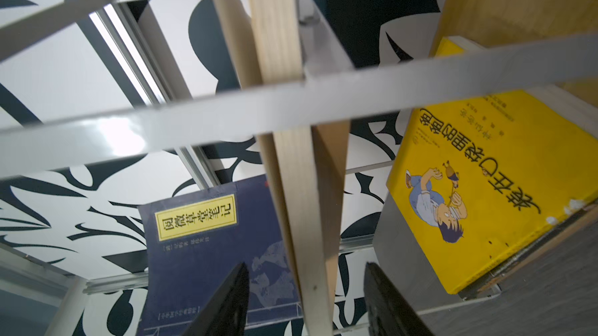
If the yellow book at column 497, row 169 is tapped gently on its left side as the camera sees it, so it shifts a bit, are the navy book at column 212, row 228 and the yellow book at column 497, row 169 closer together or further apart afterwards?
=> further apart
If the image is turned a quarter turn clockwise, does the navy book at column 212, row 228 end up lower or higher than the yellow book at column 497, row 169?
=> higher
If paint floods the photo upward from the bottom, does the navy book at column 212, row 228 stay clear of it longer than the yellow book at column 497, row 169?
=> no
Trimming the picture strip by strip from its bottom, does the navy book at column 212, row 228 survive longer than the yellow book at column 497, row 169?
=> no
